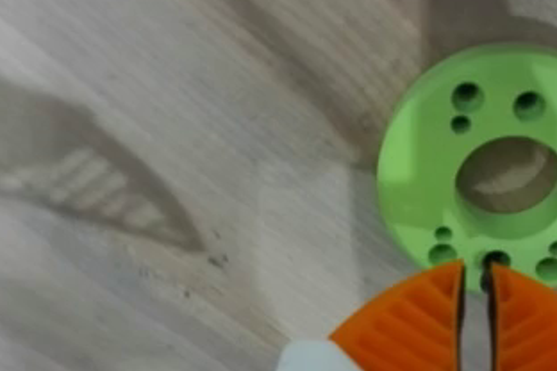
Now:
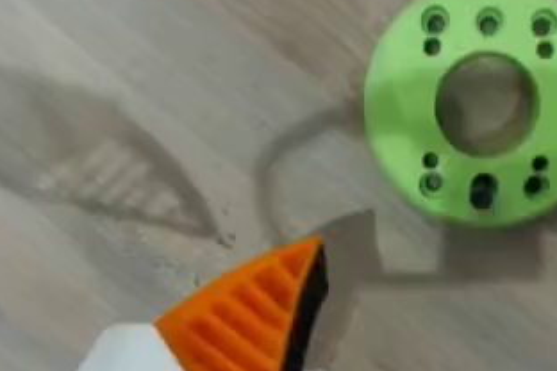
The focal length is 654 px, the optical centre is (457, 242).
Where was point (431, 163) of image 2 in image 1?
[443, 235]
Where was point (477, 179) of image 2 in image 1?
[490, 255]
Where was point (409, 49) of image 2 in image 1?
[435, 123]
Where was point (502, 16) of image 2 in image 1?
[544, 103]
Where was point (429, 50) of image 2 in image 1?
[456, 128]
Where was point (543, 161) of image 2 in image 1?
out of view
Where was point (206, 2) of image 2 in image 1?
[192, 13]
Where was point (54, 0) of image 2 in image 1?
out of view
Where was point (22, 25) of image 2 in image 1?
out of view
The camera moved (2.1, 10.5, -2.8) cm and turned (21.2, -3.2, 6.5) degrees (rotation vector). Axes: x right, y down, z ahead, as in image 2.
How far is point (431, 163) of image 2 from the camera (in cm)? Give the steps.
Match in image 1: (443, 235)
Lens distortion: small
Without the rotation = (443, 235) rotated by (-21.2, 3.2, -6.5) degrees = (494, 487)
Shift in y = 487 - 163 = 324 px
Pixels from centre = 487 - 242 = 245 px
Depth = (focal length * move down - pixels from centre * move ahead) / shift = (654 * 10.5 - 245 * (-2.8)) / 324 = (6867 - (-686)) / 324 = 7553 / 324 = 23.3 cm
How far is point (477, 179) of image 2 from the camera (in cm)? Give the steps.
Match in image 1: (490, 255)
Lens distortion: small
Without the rotation = (490, 255) rotated by (-21.2, 3.2, -6.5) degrees = (547, 504)
Shift in y = 504 - 179 = 325 px
Pixels from centre = 504 - 242 = 262 px
Depth = (focal length * move down - pixels from centre * move ahead) / shift = (654 * 10.5 - 262 * (-2.8)) / 325 = (6867 - (-733.6)) / 325 = 7600.6 / 325 = 23.4 cm
